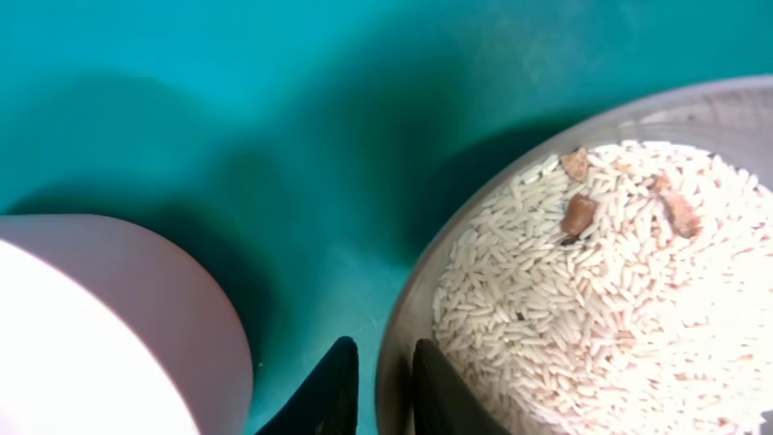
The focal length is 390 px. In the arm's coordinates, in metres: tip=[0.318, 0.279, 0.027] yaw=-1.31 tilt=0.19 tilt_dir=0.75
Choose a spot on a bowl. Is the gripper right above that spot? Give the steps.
Bowl: at (713, 116)
Where the gripper would land: (384, 345)
Gap right in the image ≈ 0.079 m
Gap up in the image ≈ 0.058 m
Image right, in the arm's axes = (cos(yaw), sin(yaw)) = (cos(-1.31), sin(-1.31)) = (0.258, -0.966)
Image up, in the arm's axes = (-sin(yaw), cos(yaw)) = (0.966, 0.258)
Move = gap right × image right + gap up × image up = 0.079 × (0.258, -0.966) + 0.058 × (0.966, 0.258) = (0.076, -0.061) m
Goal = tip + move = (0.318, 0.279) + (0.076, -0.061) = (0.394, 0.218) m
Distance to move = √(0.076² + (-0.061)²) = 0.097 m
Lined up (within 0.02 m)? 0.097 ≥ 0.02, so no
